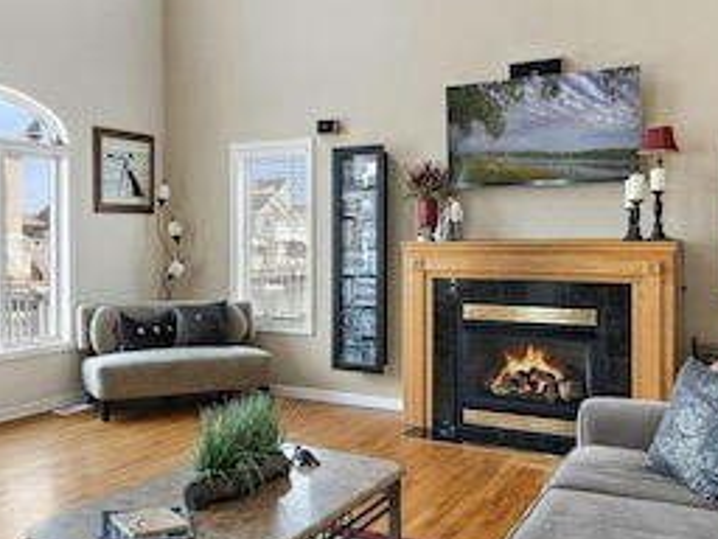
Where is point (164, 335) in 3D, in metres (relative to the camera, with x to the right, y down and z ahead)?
(-1.56, 0.52, 6.12)

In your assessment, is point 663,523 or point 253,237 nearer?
point 663,523

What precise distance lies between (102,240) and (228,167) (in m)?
1.25

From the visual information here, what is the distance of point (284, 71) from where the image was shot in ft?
21.4

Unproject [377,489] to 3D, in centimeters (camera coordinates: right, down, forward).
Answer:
(4, 73, 272)

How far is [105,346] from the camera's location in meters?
5.89

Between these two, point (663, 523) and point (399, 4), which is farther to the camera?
point (399, 4)

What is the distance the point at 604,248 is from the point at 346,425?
206cm

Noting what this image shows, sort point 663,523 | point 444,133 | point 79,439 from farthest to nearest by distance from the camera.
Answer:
point 444,133 → point 79,439 → point 663,523

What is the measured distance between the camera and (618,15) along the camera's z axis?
5.61 m

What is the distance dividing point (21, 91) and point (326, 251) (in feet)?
8.80

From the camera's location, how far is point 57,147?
5.91 metres

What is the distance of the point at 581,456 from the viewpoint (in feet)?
10.5

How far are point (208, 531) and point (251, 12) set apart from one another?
209 inches

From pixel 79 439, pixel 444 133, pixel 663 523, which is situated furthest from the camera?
pixel 444 133

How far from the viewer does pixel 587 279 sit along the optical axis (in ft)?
17.1

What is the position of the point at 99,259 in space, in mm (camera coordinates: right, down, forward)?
(-2165, -83, 6306)

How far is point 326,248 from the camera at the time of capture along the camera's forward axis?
21.3 ft

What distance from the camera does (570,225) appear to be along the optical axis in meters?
5.72

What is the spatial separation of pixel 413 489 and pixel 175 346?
8.49ft

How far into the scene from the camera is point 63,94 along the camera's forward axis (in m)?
5.90

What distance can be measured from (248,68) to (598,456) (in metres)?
4.61

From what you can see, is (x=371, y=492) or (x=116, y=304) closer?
(x=371, y=492)
